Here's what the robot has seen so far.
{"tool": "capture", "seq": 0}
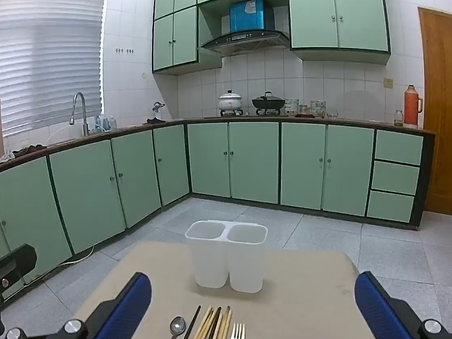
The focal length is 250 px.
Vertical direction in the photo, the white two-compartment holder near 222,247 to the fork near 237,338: down.
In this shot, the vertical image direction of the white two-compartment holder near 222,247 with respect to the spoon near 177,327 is up.
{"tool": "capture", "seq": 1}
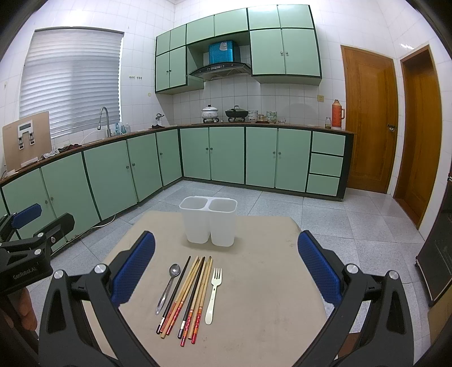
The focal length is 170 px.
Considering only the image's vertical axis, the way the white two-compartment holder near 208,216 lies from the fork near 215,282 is up.
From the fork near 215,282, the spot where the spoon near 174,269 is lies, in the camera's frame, 0.10 meters to the left, 0.01 meters up and 0.03 meters forward.
